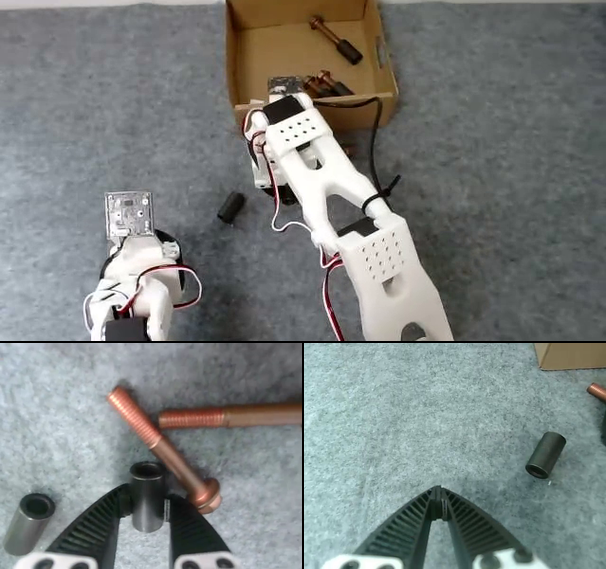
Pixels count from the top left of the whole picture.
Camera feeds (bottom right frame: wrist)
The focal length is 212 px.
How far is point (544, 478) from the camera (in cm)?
16.7
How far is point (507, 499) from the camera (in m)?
0.16
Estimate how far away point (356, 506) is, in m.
0.17
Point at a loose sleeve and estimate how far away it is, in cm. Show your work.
Position in the image: (546, 455)
Opposite edges: (534, 476), (556, 433)
Span in the image = √((556 - 534)² + (476 - 433)²) = 48 px
True span ≈ 3.7 cm
Distance from the camera = focal length · true span / span in the image = 212 · 3.7 / 48 = 16.3 cm
